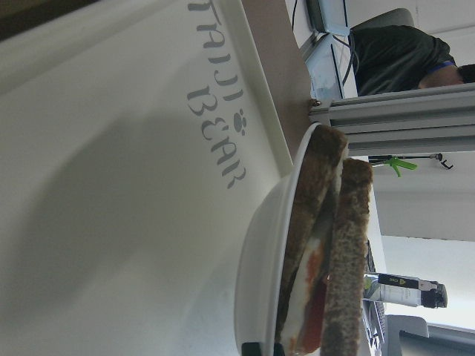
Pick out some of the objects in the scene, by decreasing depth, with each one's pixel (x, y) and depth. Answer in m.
- black computer monitor: [329, 16], 0.752 m
- black computer monitor: [321, 64], 0.712 m
- white tray: [138, 157], 0.177 m
- sandwich: [320, 290], 0.157 m

